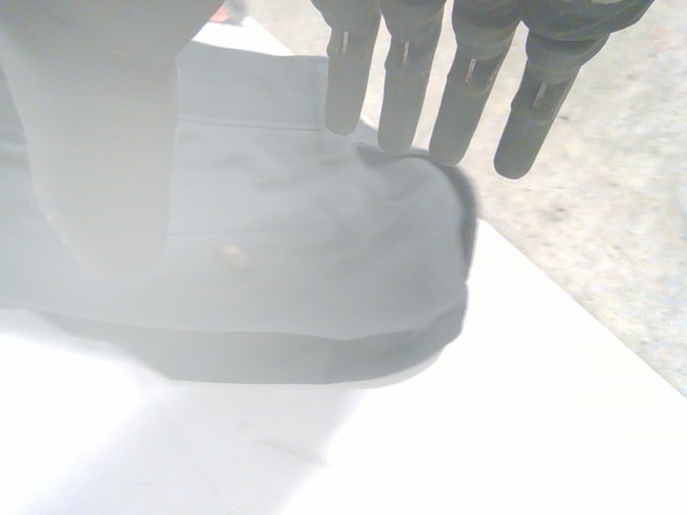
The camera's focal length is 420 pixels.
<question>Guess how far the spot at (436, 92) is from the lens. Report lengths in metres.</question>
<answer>~0.620 meters</answer>
